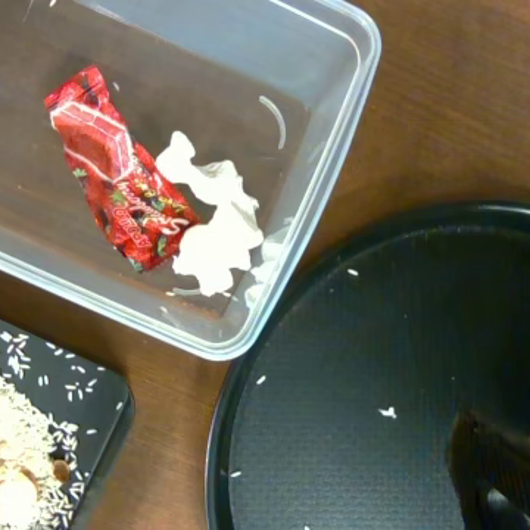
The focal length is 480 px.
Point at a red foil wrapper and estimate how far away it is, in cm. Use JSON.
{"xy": [146, 215], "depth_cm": 31.2}
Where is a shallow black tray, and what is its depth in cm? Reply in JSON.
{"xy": [489, 308], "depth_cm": 32.6}
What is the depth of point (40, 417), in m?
0.310
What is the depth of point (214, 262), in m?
0.299
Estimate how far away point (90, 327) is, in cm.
31.7
